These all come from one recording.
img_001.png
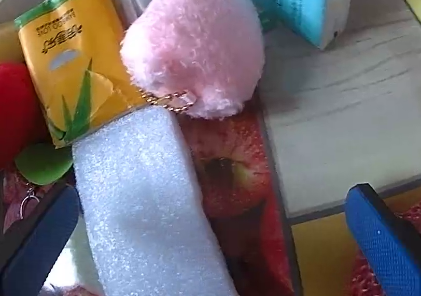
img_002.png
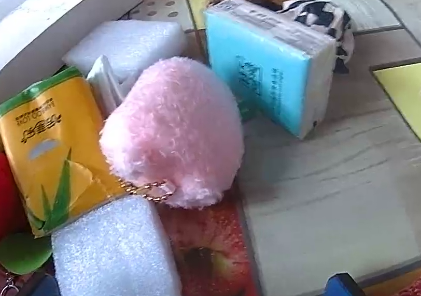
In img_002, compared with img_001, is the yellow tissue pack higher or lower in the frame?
Lower
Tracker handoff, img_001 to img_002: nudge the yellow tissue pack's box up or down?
Down
